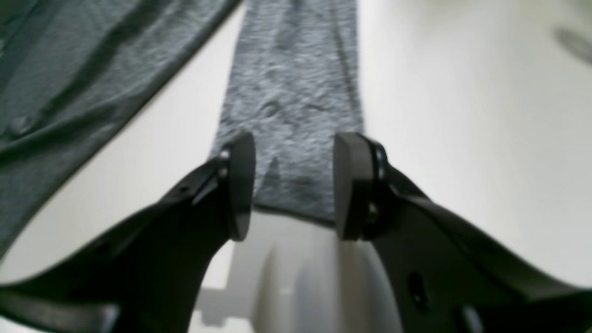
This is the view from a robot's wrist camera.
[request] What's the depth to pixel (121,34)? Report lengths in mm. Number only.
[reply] 239
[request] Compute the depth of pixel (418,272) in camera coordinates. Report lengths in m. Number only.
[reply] 0.070
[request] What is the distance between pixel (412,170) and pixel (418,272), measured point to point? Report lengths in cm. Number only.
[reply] 8.7
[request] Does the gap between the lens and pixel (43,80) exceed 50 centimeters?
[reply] No
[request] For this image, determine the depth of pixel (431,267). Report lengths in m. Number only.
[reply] 0.064
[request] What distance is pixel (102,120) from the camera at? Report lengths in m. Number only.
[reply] 0.217
